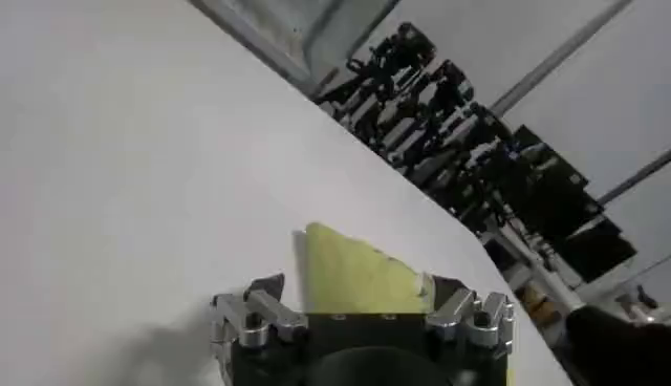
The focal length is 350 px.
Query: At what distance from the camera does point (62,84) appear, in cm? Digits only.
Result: 22.0
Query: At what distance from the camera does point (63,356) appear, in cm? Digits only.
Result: 12.9
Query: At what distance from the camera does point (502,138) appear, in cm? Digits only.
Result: 142.2
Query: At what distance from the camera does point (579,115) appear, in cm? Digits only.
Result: 206.6
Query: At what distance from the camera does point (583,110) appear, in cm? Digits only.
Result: 205.0
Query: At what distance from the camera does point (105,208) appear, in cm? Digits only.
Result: 18.3
